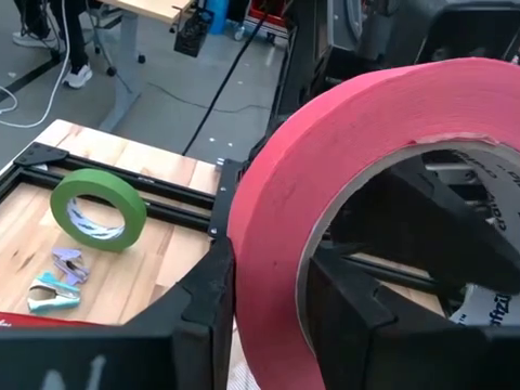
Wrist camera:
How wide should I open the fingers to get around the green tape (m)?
0.119
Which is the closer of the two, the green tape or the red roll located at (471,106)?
red roll
